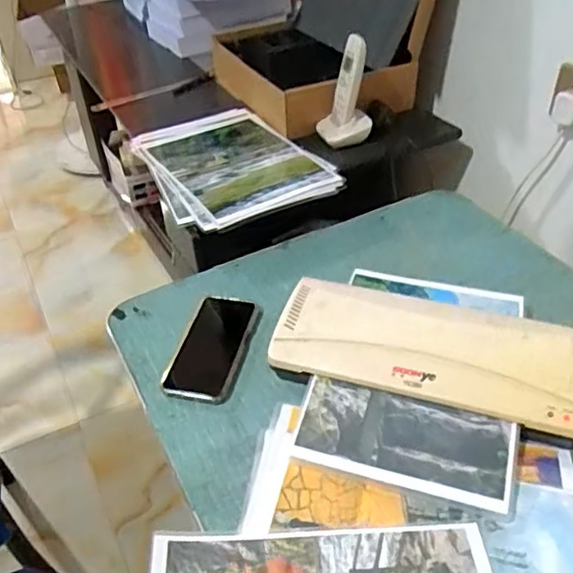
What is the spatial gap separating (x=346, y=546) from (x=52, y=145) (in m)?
2.103

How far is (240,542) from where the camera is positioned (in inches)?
20.79

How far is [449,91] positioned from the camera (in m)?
1.161

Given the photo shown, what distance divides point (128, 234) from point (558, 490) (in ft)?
5.098

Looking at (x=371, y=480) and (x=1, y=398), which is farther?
(x=1, y=398)

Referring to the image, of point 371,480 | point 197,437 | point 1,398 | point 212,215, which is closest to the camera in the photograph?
point 371,480

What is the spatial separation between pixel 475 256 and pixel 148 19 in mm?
1129

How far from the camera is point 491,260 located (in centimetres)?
83.2

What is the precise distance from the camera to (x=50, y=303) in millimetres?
1541

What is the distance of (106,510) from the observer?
1.048 meters

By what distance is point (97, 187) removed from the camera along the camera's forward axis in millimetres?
2097

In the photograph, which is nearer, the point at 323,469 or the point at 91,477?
the point at 323,469

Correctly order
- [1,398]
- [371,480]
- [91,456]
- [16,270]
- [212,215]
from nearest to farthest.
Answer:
[371,480] → [212,215] → [91,456] → [1,398] → [16,270]

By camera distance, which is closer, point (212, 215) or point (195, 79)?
point (212, 215)

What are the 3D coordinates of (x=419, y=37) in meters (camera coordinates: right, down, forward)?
(0.227, -0.426, 1.048)

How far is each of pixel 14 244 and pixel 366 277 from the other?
136.9cm

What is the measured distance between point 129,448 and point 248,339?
1.792 ft

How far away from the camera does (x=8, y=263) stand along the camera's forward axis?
1.701 m

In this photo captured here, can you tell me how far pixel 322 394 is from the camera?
2.079 feet

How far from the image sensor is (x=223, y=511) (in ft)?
1.849

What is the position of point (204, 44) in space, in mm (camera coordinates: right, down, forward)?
(-194, -567, 1417)

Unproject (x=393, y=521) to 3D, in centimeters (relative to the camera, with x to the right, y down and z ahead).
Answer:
(10.0, 22.0, 54.3)

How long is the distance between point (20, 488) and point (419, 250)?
85.5 cm
